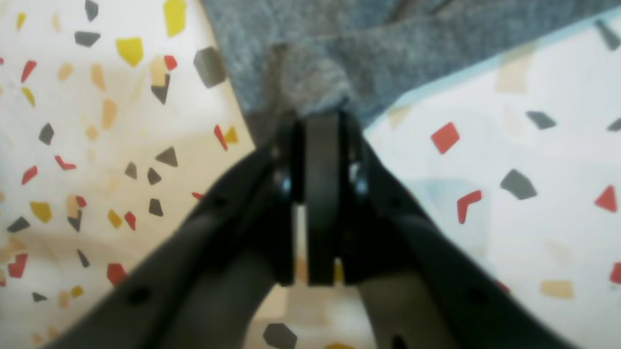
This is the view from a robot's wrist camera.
[request] Please tell me whether point <246, 190> or point <214, 107> is farther from the camera. Return JSON.
[reply] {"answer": "point <214, 107>"}
[request] Is point <40, 266> less than 0.34 m out from the lens? Return JSON.
[reply] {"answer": true}
[request] From where the camera stands, is point <29, 233> or point <452, 103> closer? Return JSON.
[reply] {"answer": "point <452, 103>"}
[request] Measure the straight-line distance from point <246, 190> to point <40, 266>. Use m. Return JSON.
[reply] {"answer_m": 0.177}
[request] Is point <427, 93> nearer to the camera than point <210, 237>, or the other way round? Return JSON.
[reply] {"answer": "point <210, 237>"}
[request] Give the 3D distance separating point <427, 93> and point <452, 103>. Use m. Return JSON.
[reply] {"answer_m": 0.008}
